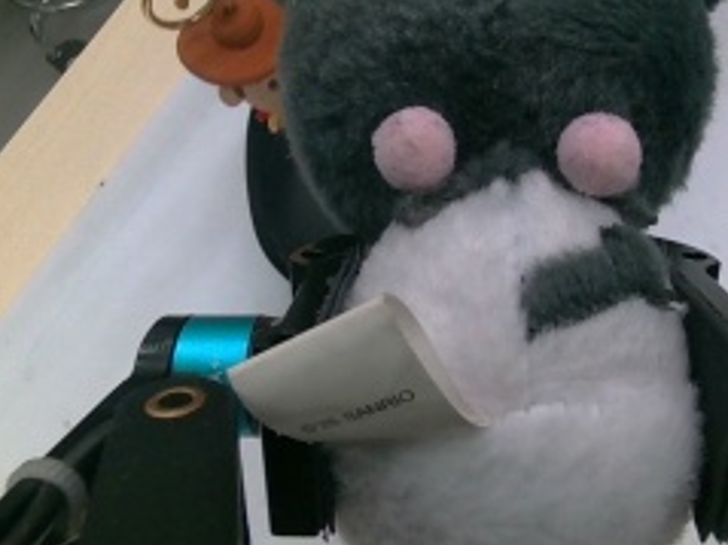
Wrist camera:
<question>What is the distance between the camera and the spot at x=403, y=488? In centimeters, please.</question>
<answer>7.4 centimeters</answer>
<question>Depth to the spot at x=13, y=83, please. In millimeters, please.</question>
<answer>1249 millimeters</answer>
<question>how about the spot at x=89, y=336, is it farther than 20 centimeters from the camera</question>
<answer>yes</answer>
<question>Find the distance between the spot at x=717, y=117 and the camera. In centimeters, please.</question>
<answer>28.7 centimeters</answer>
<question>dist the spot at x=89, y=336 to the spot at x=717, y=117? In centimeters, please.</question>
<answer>30.9 centimeters</answer>
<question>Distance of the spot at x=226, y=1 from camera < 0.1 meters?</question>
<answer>no</answer>
